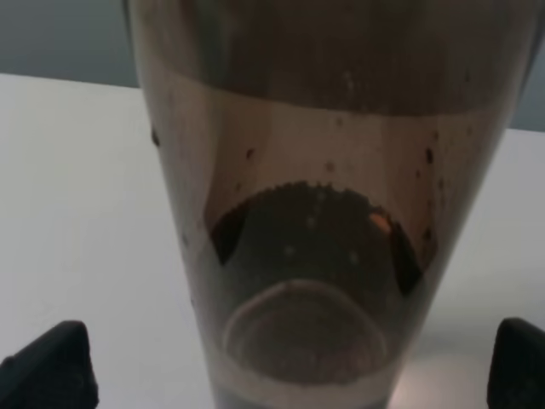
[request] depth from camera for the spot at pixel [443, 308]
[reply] 22 centimeters.
